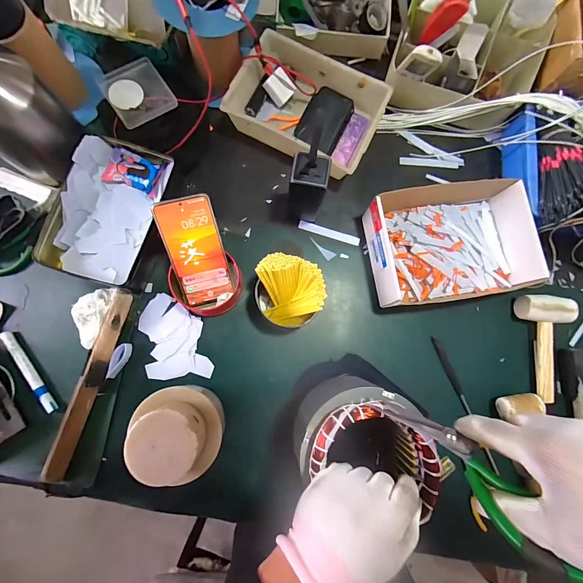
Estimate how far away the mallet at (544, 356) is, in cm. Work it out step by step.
Edge pixels: (573, 300), (545, 404)
True size across the view: about 17.5 cm
Size in the image = sqrt((573 - 545)^2 + (404 - 300)^2) = 108 px
Focal length: about 310 px
Distance from the camera = focal length * true size / size in the image = 310 * 17.5 / 108 = 50.2 cm
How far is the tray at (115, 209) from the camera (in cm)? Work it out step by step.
Edge pixels: (129, 143), (83, 278)
True size across the view: about 22.1 cm
Size in the image = sqrt((129 - 83)^2 + (278 - 143)^2) = 143 px
Distance from the camera = focal length * true size / size in the image = 310 * 22.1 / 143 = 47.9 cm
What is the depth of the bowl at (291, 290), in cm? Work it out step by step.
Edge pixels: (290, 254), (290, 328)
True size across the view: about 11.2 cm
Size in the image = 328 - 254 = 74 px
Distance from the camera = focal length * true size / size in the image = 310 * 11.2 / 74 = 46.9 cm
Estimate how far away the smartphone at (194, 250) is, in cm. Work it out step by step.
Edge pixels: (183, 197), (214, 306)
True size across the view: about 16.3 cm
Size in the image = sqrt((214 - 183)^2 + (306 - 197)^2) = 113 px
Distance from the camera = focal length * true size / size in the image = 310 * 16.3 / 113 = 44.7 cm
